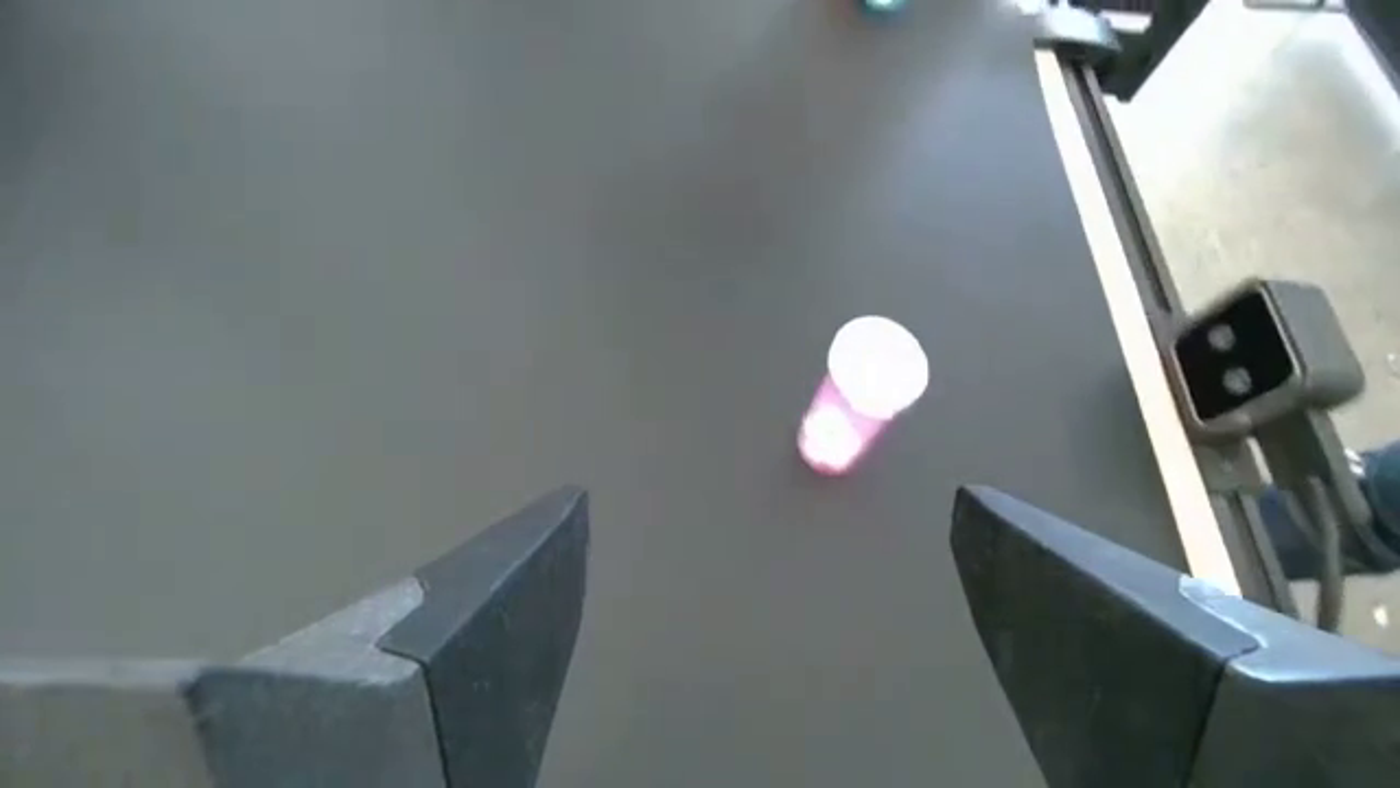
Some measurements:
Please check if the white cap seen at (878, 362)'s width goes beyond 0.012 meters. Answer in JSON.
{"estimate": true}
